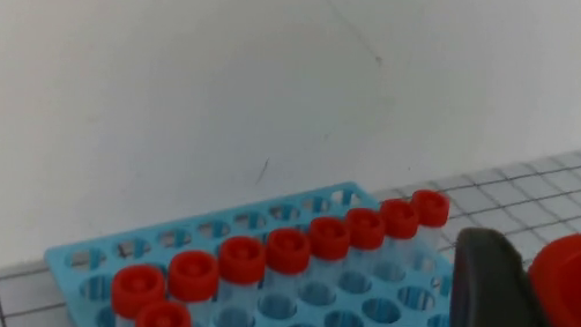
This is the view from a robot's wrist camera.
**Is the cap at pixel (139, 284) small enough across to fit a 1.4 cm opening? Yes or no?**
no

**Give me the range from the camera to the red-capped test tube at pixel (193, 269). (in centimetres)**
The camera sees the red-capped test tube at pixel (193, 269) at a depth of 41.1 cm.

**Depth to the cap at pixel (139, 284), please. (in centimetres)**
The z-distance from the camera to the cap at pixel (139, 284) is 39.4 cm.

